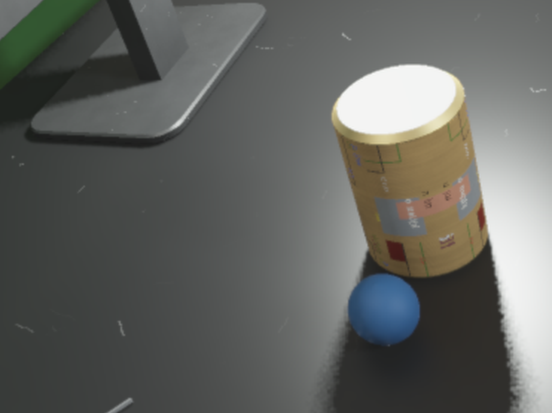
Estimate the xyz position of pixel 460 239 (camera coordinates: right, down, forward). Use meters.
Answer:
(0.107, 0.019, 0.538)

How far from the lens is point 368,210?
53.5 cm

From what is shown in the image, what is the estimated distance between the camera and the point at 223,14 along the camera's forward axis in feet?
2.902

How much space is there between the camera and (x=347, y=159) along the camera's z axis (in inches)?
20.48

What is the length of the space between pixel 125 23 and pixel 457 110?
1.265 feet

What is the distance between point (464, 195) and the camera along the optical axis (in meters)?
0.524

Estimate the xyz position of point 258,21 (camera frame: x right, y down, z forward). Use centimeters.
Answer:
(-1.7, -17.7, 85.5)

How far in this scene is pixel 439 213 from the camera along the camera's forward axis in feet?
1.707

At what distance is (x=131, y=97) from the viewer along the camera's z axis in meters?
0.806

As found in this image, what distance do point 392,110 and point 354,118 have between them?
2.1 cm

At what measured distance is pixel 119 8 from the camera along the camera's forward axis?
774mm

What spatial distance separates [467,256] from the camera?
0.548m

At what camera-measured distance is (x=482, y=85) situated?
2.272 feet

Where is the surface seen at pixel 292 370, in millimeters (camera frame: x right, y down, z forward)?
(9, 95, 527)
